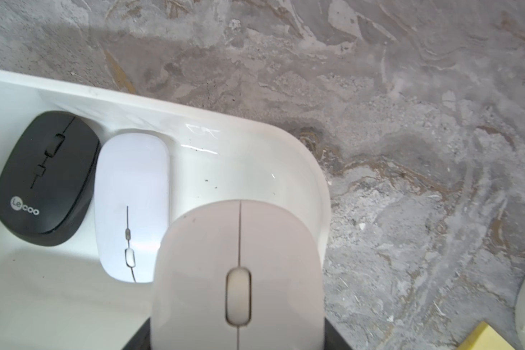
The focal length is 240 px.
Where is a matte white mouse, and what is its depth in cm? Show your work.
Position in the image: (131, 175)
Opposite edges: (130, 281), (132, 133)
Apparent span = sqrt((132 - 130)^2 + (281 - 133)^2) = 148 px
True span: about 11.2 cm
Depth = focal length * true span / apparent span = 240 * 11.2 / 148 = 18.2 cm
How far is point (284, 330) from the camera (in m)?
0.073
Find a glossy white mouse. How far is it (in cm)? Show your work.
Position in the image: (237, 322)
Opposite edges: (153, 305), (323, 305)
Apparent span = 323 - 153 = 170 px
True span: about 5.3 cm
Depth = focal length * true span / apparent span = 240 * 5.3 / 170 = 7.5 cm
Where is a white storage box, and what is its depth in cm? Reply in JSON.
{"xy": [21, 307], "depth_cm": 17.9}
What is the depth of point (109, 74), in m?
0.199
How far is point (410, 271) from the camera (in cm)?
21.8
